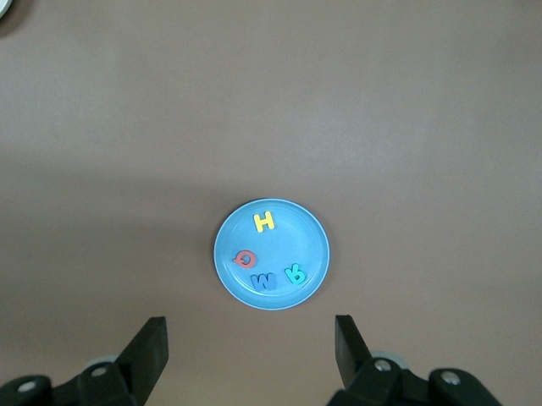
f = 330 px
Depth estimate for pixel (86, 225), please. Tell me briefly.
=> Depth: 581 mm.
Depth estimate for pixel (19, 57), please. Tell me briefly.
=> Depth: 545 mm.
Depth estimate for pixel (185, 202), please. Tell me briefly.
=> Depth: 573 mm.
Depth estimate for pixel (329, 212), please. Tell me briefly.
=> Depth: 570 mm.
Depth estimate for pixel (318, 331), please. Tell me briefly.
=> Depth: 599 mm.
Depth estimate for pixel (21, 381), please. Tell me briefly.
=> Depth: 98 mm.
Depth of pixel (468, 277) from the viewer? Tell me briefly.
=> Roughly 580 mm from the viewpoint.
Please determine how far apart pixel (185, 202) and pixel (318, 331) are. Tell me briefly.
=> Straight line: 334 mm.
